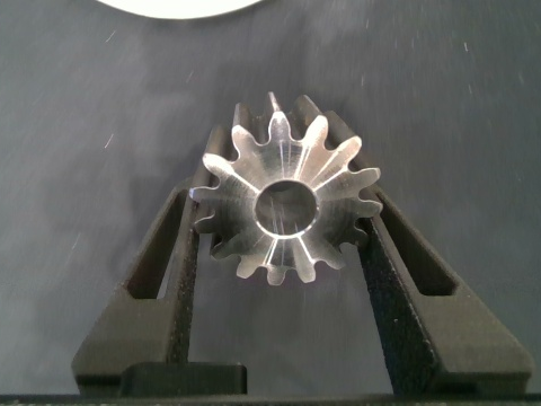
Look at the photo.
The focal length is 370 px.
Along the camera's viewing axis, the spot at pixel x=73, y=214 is 15.8 cm out.
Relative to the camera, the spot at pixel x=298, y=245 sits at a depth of 9.9 cm.
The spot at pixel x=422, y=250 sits 9.1 cm from the camera.
